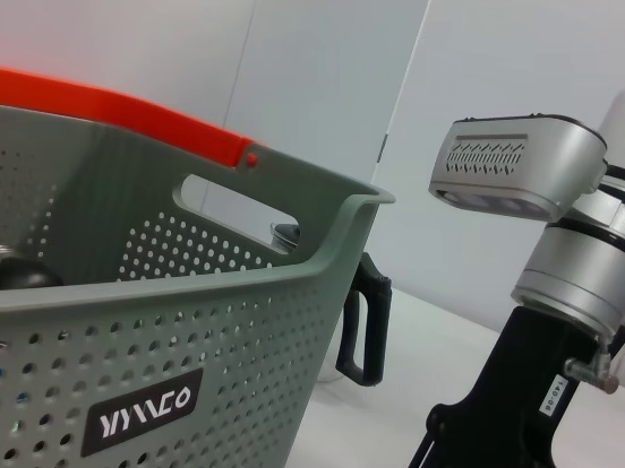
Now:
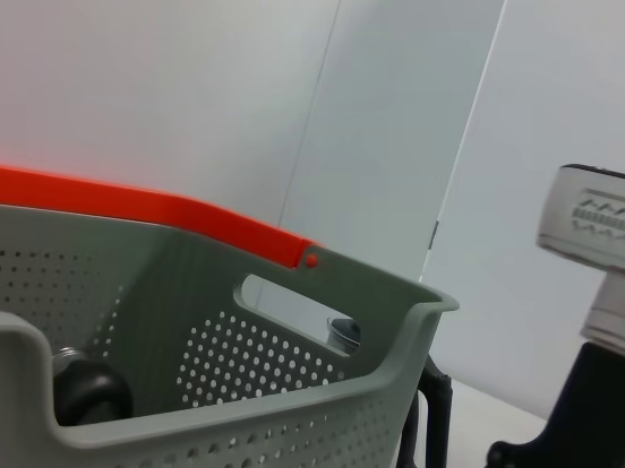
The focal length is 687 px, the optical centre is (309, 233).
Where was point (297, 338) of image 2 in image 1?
[237, 238]
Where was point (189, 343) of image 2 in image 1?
[128, 244]
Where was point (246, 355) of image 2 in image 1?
[186, 255]
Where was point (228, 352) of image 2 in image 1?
[168, 252]
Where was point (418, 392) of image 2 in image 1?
[357, 292]
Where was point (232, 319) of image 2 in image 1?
[172, 220]
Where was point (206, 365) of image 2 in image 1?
[146, 266]
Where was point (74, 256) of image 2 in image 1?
[2, 150]
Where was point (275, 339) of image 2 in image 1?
[215, 239]
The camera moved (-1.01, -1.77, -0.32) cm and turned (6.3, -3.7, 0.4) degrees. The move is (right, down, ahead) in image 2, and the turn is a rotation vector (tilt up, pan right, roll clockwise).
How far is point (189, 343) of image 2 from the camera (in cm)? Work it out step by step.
Same point in image 1: (128, 244)
Lens distortion: small
Corrected for the turn = (128, 244) rotated by (-6.3, 3.7, -0.4) degrees = (174, 320)
Disparity in y = 320 - 343 = -23 px
Pixels from centre = 320 - 233 = 87 px
Depth = (focal length * move down - pixels from centre * move ahead) / disparity = (687 * (-1.77) - 87 * (-0.32)) / (-23) = (-1215.99 - (-27.84)) / (-23) = -1188.15 / (-23) = 51.7 cm
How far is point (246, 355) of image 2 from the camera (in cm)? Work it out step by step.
Same point in image 1: (186, 255)
Lens distortion: small
Corrected for the turn = (186, 255) rotated by (-6.3, 3.7, -0.4) degrees = (231, 331)
Disparity in y = 331 - 355 = -24 px
Pixels from centre = 331 - 233 = 98 px
Depth = (focal length * move down - pixels from centre * move ahead) / disparity = (687 * (-1.77) - 98 * (-0.32)) / (-24) = (-1215.99 - (-31.36)) / (-24) = -1184.63 / (-24) = 49.4 cm
